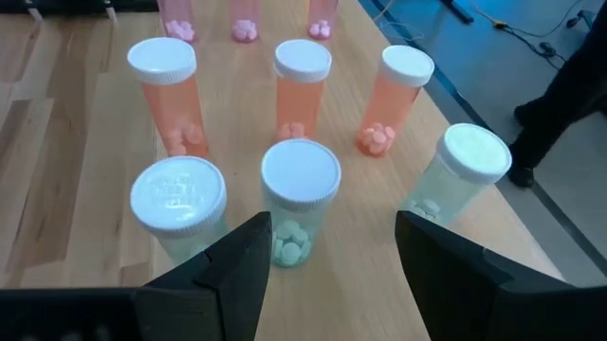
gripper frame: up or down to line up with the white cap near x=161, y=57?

up

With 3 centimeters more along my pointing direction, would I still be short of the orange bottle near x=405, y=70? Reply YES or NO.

YES

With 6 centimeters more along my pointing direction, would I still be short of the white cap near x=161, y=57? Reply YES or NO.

NO

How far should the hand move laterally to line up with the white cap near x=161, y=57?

left 7.3 centimeters

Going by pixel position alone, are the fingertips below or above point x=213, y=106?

below

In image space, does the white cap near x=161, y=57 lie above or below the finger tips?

above

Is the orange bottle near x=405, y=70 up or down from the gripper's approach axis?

up

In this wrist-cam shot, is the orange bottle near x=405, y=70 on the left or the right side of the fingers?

right

